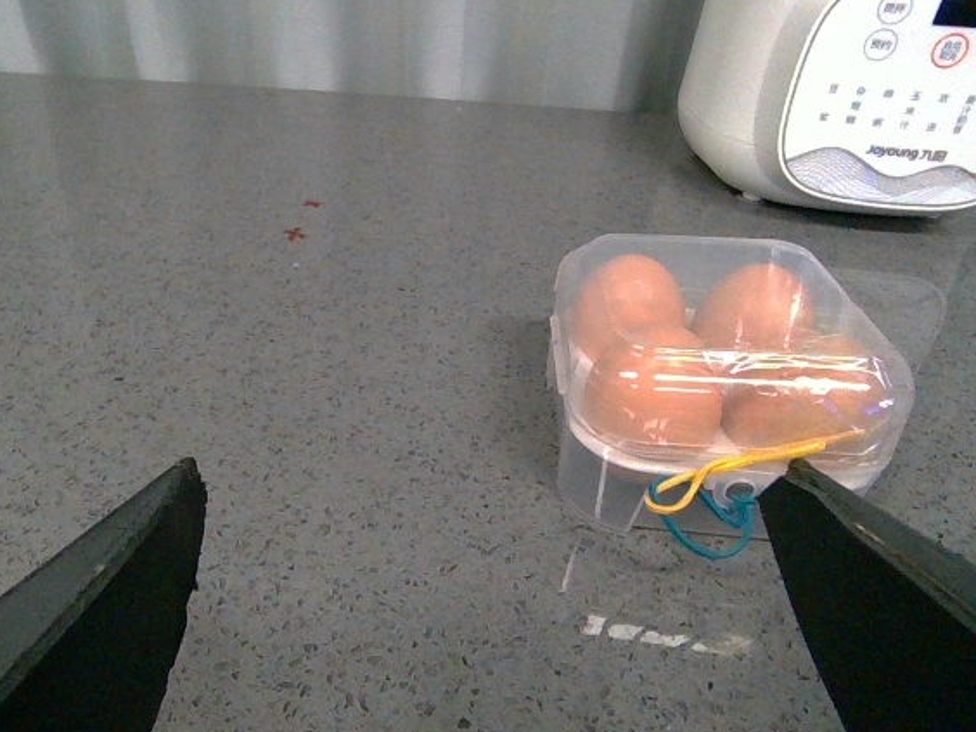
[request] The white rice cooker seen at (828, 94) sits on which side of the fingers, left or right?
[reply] Right, that's it.
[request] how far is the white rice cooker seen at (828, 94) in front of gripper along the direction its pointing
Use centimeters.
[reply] 35.0 centimeters forward.
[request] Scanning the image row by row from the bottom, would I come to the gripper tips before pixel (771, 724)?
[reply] No.
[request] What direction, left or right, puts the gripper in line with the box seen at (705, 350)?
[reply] I'm going with right.
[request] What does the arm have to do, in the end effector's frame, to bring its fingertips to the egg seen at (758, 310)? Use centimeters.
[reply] Move 11.2 centimeters right, 4.5 centimeters down and 14.0 centimeters forward.
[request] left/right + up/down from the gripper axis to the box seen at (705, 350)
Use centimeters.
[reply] In the end effector's frame, pointing the fingers straight at the box seen at (705, 350) calls for a shift of 8.0 centimeters right and 4.1 centimeters down.
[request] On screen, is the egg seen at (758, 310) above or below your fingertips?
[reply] In the image, the egg seen at (758, 310) is above the fingertips.
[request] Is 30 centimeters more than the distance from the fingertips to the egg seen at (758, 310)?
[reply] yes
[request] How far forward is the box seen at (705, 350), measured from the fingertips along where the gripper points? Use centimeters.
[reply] 10.6 centimeters.
